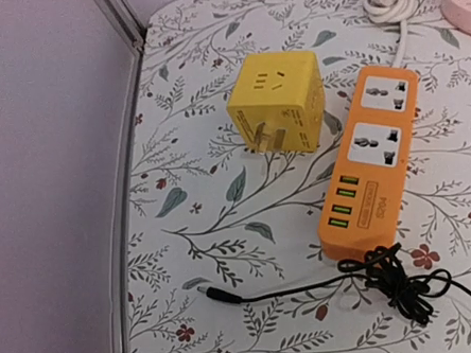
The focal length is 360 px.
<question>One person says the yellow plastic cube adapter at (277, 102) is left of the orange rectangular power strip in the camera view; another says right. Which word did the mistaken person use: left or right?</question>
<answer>right</answer>
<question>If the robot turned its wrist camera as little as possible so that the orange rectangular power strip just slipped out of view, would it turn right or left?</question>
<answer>left</answer>
